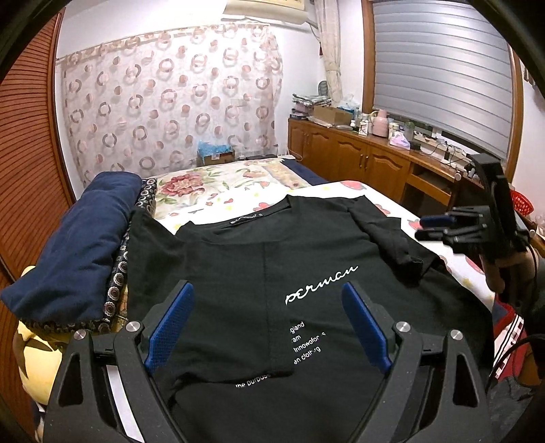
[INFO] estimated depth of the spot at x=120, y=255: 20 cm
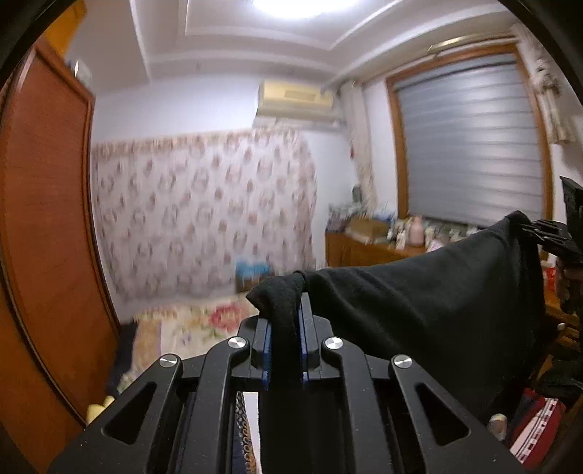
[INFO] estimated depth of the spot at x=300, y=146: 214 cm
